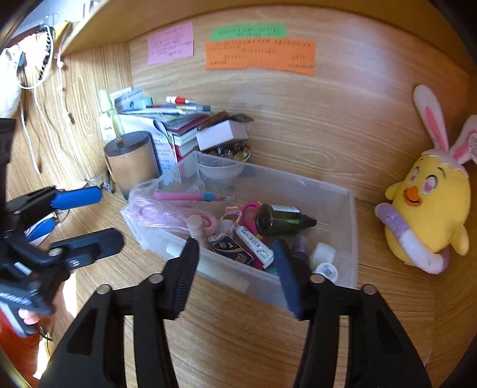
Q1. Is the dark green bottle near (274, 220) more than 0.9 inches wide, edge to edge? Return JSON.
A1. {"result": true}

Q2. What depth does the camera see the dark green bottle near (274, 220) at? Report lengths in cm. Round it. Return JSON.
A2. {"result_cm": 21}

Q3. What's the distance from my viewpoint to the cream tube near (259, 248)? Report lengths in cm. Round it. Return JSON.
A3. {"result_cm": 21}

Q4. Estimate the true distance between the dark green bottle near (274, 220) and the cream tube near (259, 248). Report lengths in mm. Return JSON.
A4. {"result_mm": 38}

